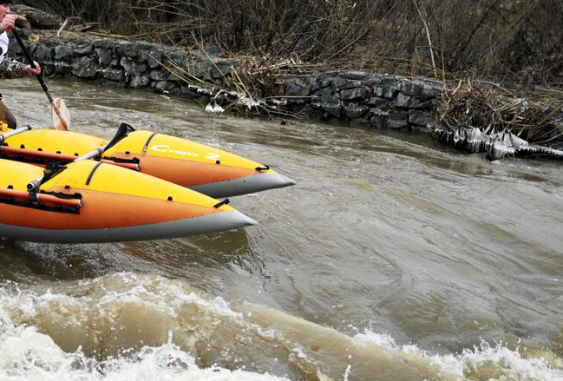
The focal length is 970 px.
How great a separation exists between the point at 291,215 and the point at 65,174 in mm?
2341

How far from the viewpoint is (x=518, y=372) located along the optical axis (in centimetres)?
587

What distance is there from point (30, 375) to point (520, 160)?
8529mm

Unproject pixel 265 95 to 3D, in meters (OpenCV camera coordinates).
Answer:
(-0.22, -1.26, 12.98)

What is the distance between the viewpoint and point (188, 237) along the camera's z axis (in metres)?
7.34

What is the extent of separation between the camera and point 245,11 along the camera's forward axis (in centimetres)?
1425

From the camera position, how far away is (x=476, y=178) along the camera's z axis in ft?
35.5

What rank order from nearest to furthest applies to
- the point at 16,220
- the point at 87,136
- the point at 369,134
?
the point at 16,220 → the point at 87,136 → the point at 369,134

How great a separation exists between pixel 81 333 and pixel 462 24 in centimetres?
1035

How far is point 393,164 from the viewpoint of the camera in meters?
10.9

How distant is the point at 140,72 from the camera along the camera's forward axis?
45.1ft

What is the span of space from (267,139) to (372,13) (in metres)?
3.97

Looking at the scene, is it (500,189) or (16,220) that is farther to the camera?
(500,189)

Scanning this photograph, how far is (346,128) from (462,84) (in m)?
1.59

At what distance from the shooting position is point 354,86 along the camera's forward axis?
42.8 feet

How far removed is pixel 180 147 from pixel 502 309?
2820mm

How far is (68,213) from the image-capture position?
6.47m

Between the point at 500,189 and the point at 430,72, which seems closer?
the point at 500,189

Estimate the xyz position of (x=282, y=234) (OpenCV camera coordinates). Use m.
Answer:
(0.00, 0.36, 7.85)

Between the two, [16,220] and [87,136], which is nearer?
[16,220]

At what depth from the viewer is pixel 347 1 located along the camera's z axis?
563 inches

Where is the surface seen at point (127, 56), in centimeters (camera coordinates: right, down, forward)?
(-222, -192, 1380)

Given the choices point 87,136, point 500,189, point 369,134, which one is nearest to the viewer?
point 87,136
